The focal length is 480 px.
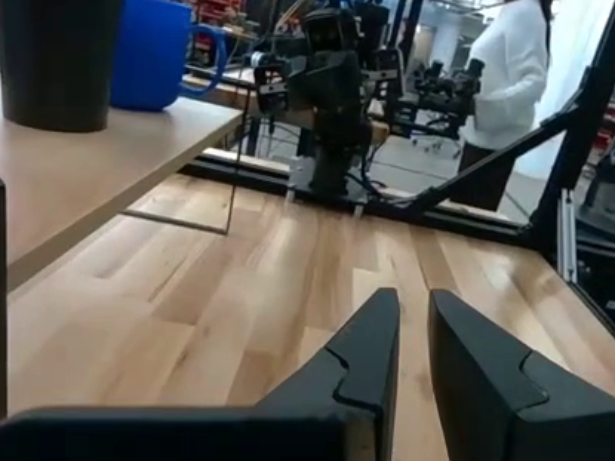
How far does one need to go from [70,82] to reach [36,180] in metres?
0.102

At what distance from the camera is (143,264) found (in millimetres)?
508

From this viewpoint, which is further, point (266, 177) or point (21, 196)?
point (266, 177)

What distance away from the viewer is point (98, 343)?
0.386m

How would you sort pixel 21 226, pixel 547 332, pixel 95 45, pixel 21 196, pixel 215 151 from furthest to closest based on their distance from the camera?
1. pixel 215 151
2. pixel 547 332
3. pixel 95 45
4. pixel 21 196
5. pixel 21 226

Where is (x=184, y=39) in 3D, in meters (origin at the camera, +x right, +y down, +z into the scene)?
(-0.105, -0.167, 0.437)

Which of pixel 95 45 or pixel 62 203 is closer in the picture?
pixel 62 203

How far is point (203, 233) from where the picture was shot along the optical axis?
604mm

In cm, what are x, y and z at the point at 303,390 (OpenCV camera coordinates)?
(0.0, 2.1, 6.3)

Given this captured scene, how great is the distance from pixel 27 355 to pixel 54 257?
192 mm

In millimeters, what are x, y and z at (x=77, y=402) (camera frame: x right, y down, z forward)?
(-145, 110, 329)

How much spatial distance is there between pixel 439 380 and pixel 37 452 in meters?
0.069

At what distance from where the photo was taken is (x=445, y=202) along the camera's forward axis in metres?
0.839

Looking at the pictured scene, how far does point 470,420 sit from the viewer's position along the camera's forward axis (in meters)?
0.072

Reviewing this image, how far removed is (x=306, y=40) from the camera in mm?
601

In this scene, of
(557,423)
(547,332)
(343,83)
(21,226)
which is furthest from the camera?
(343,83)

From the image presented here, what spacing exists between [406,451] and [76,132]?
12.35 inches

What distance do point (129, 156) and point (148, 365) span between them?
0.154m

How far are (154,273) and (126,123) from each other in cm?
16.1

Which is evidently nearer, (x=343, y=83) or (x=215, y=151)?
(x=343, y=83)

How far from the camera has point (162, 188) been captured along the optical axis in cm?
71.7

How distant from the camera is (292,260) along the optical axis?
583mm

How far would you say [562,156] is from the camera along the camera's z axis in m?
0.733
